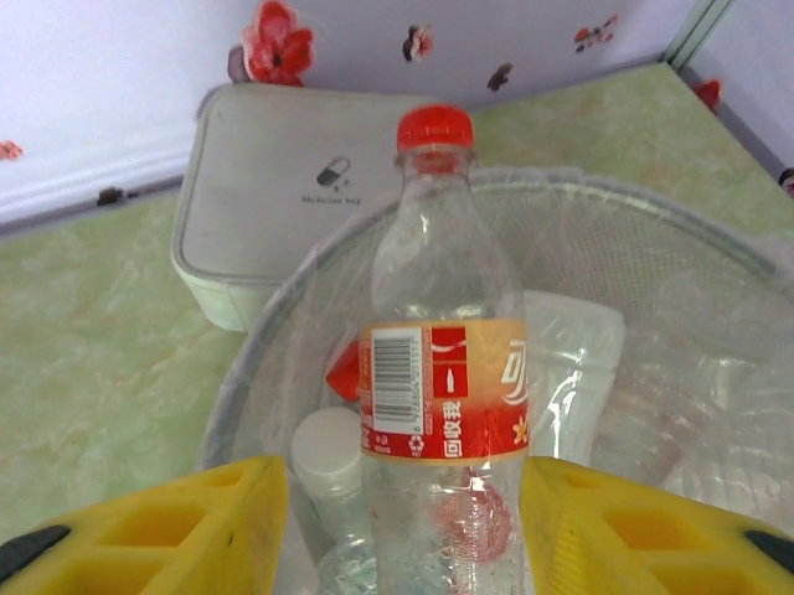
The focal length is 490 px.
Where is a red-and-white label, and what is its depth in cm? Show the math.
Location: (442, 384)
Edge pixels: (360, 396), (526, 389)
Apparent size = √((526 − 360)² + (396 − 389)²) = 166 px
Actual size ≈ 5.6 cm
Depth = focal length × actual size / apparent size = 490 × 5.6 / 166 = 16.5 cm
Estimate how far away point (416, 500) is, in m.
0.159
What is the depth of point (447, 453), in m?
0.152
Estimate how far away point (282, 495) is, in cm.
9.1
